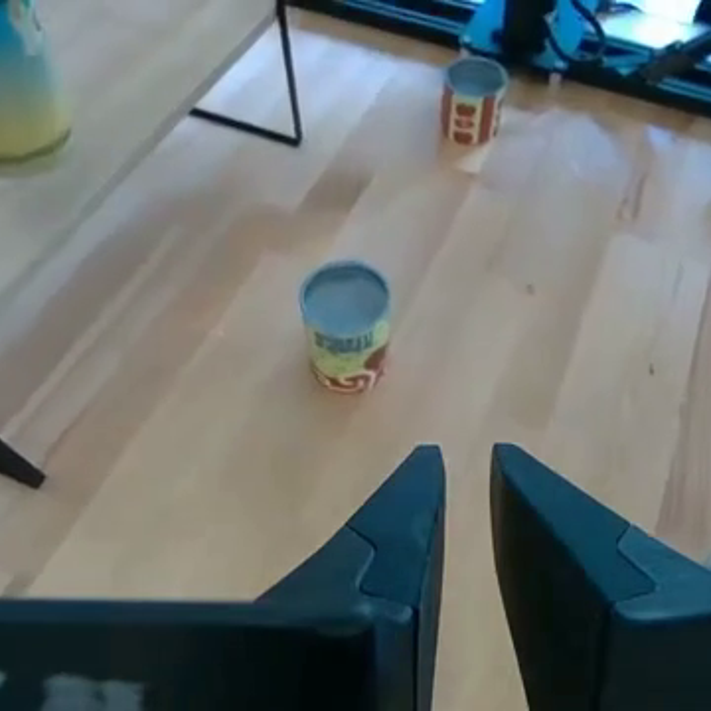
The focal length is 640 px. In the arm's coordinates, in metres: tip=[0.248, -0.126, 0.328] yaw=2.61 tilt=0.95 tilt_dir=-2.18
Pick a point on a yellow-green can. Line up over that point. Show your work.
Yellow-green can: pixel (344, 297)
Spot straight below the gripper: (358, 704)
Error right in the picture: about -0.024 m
Error up in the picture: about 0.248 m
Picture right, in the arm's axes = (cos(yaw), sin(yaw)) = (cos(2.61), sin(2.61)) = (-0.862, 0.507)
Picture up, in the arm's axes = (-sin(yaw), cos(yaw)) = (-0.507, -0.862)
Move = error right * picture right + error up * picture up = -0.024 * (-0.862, 0.507) + 0.248 * (-0.507, -0.862) = (-0.105, -0.226) m
New position = tip + move = (0.248, -0.126) + (-0.105, -0.226) = (0.143, -0.352) m
Length of the move = sqrt((-0.105)^2 + (-0.226)^2) = 0.249 m
Lined up already (within 0.02 m)? 0.249 >= 0.02, so no
